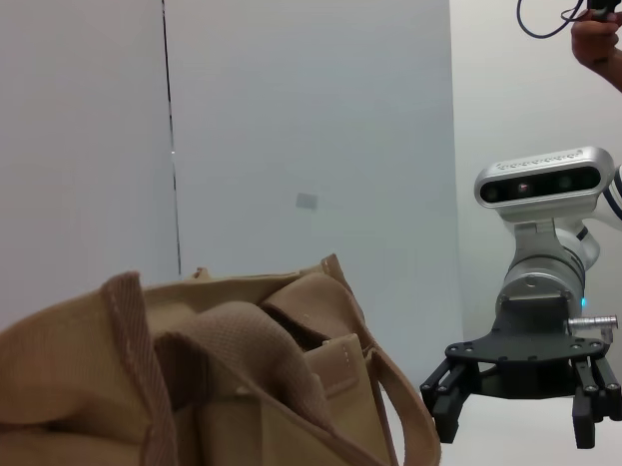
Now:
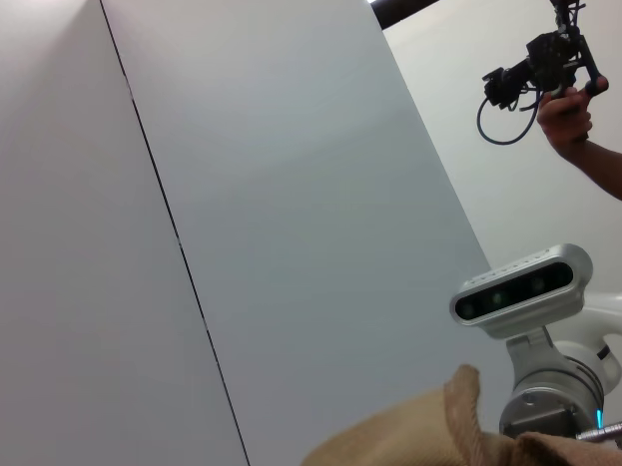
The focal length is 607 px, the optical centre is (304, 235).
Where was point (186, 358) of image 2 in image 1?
[136, 81]
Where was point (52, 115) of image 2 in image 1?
out of view
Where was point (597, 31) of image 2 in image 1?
out of view
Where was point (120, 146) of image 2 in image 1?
out of view
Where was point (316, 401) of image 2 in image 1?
[249, 161]
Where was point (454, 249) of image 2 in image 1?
[424, 56]
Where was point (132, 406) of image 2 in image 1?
[72, 99]
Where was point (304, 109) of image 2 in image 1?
out of view
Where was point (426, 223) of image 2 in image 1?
[407, 21]
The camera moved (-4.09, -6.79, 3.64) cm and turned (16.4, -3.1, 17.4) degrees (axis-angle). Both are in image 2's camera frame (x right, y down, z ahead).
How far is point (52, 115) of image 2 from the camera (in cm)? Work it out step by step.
In image 1: out of view, so can't triangulate
Depth by eye ≈ 80.4 cm
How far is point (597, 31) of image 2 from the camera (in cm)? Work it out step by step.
In image 1: out of view, so can't triangulate
Depth by eye ≈ 221.0 cm
